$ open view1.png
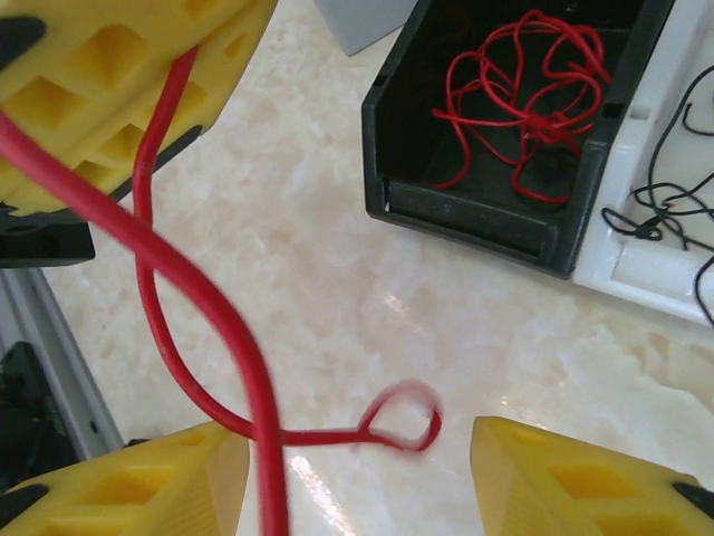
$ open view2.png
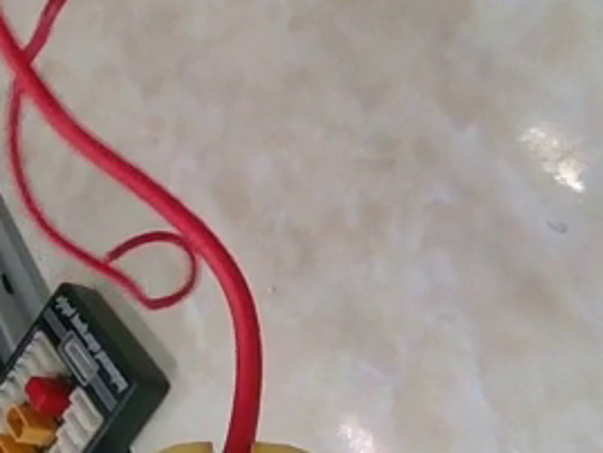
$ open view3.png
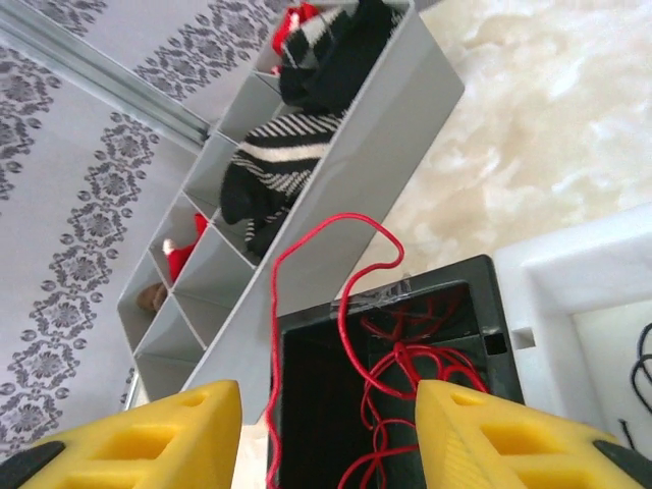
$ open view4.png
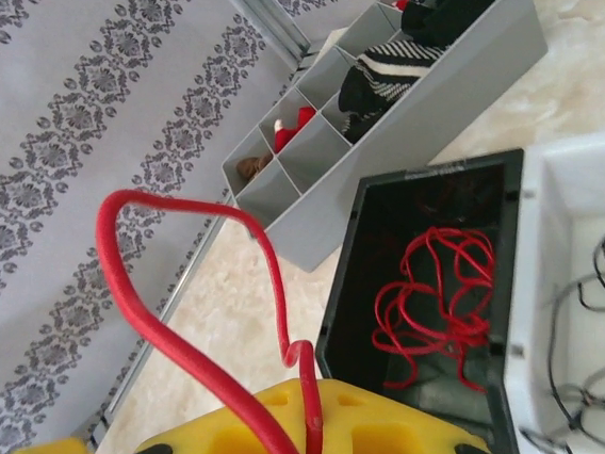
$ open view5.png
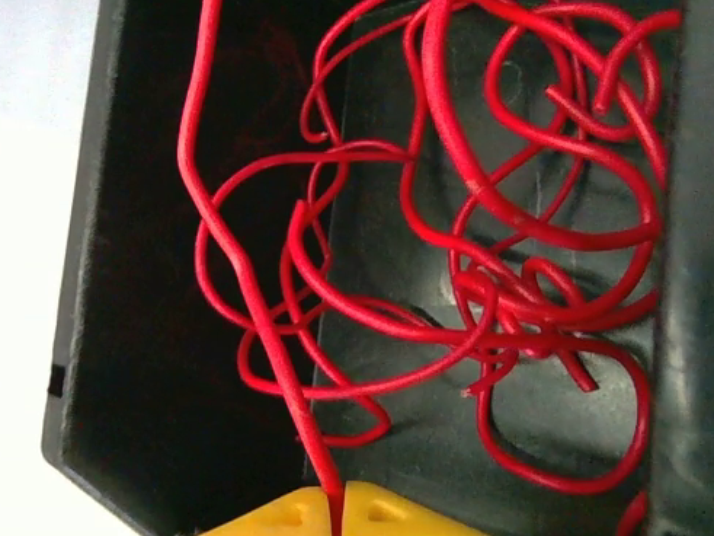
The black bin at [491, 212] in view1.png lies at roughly 22 centimeters from the camera.
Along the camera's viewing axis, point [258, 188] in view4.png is 44 centimeters out.
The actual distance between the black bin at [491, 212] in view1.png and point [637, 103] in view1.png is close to 7 centimeters.
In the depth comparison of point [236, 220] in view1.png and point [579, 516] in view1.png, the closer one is point [579, 516] in view1.png.
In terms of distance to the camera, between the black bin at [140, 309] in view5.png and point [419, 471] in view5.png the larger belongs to point [419, 471] in view5.png.
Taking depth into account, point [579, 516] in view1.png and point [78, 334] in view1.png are 43 centimeters apart.
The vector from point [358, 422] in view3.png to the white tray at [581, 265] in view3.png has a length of 15 centimeters.
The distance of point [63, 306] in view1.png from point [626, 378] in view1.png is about 45 centimeters.
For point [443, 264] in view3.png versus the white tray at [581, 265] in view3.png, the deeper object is point [443, 264] in view3.png.
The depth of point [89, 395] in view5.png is 12 centimeters.
